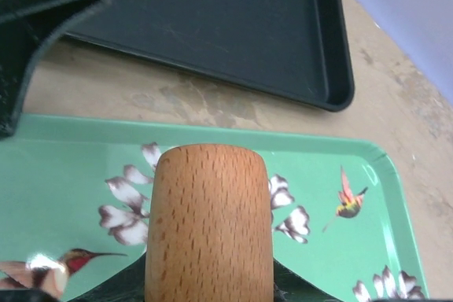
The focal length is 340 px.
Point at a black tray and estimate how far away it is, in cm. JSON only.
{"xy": [259, 40], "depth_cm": 34.0}
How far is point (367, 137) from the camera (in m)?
0.382
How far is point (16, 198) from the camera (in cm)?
20.7
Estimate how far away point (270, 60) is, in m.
0.340
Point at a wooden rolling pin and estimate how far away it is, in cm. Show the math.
Position in the image: (208, 263)
Opposite edges: (146, 257), (272, 257)
Span in pixels = 272 − 146 = 126 px
True span ≈ 3.4 cm
Depth = focal length × true span ÷ span in pixels = 340 × 3.4 ÷ 126 = 9.2 cm
